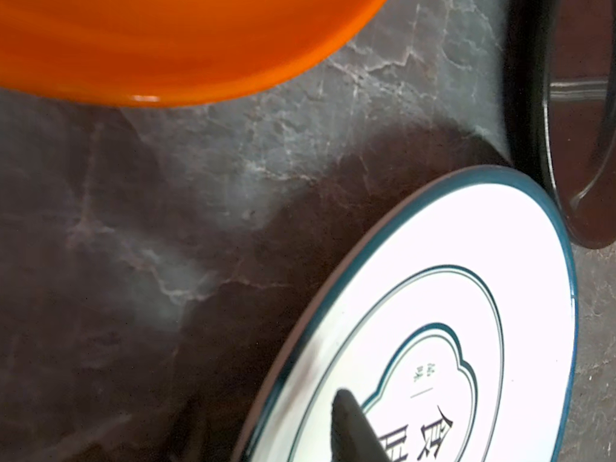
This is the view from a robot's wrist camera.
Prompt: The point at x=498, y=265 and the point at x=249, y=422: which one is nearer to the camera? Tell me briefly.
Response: Closer: the point at x=249, y=422

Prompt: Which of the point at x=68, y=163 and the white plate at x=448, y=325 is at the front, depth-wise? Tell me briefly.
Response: That would be the point at x=68, y=163.

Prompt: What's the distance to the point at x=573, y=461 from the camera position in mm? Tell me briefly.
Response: Around 293 mm.

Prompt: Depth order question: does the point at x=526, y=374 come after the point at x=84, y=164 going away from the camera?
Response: Yes

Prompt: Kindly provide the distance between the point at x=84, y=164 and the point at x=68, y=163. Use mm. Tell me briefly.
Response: Roughly 3 mm in a straight line.

